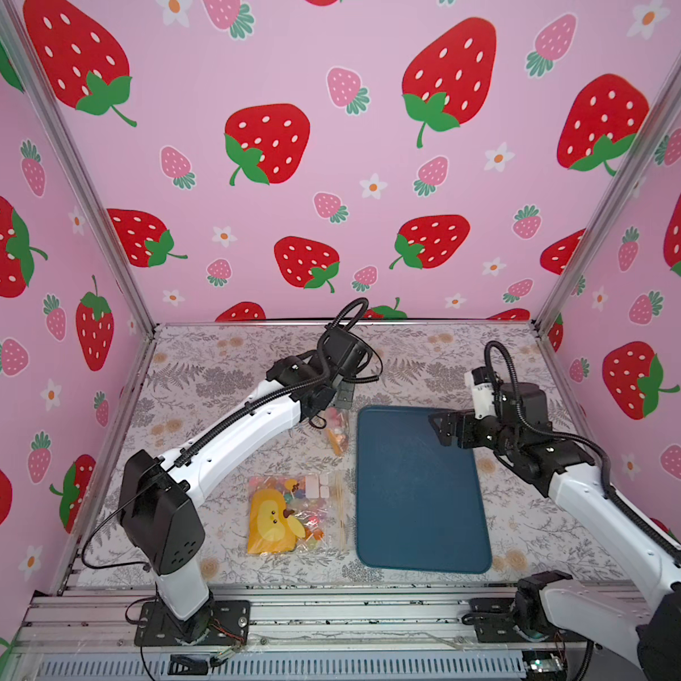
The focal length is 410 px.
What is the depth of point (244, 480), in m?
0.934
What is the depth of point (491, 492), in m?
0.917
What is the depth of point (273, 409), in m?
0.529
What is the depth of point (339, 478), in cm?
94.3
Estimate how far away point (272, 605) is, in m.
0.787
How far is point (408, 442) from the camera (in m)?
0.993
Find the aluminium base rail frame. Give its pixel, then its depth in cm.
(437, 623), 76.9 cm
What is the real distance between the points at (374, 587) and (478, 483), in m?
0.318
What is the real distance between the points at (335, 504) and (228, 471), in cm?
44.8
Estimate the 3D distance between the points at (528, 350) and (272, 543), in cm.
87.1
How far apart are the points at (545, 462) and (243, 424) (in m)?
0.419
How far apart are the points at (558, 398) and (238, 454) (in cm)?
92.7
